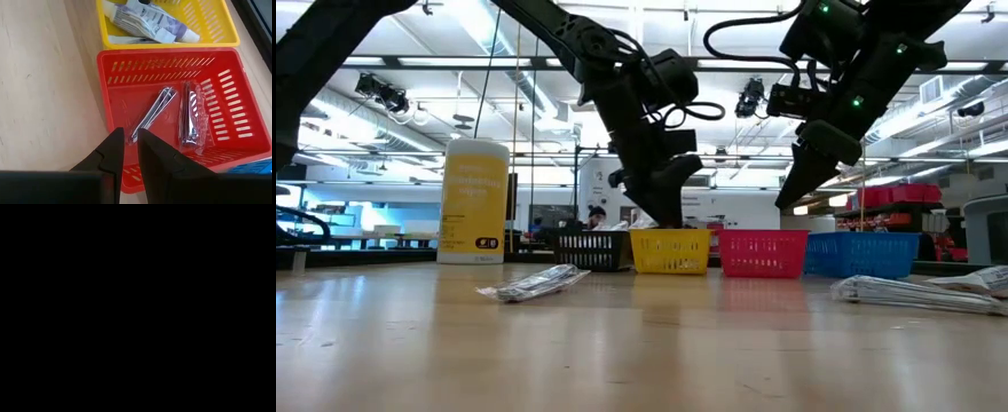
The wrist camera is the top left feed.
How far must the end effector move forward until its tips are level with the red basket at pixel (x=254, y=130)? Round it. Answer: roughly 6 cm
Does reaching the red basket at pixel (x=254, y=130) mean moving the hand left or right? Answer: right
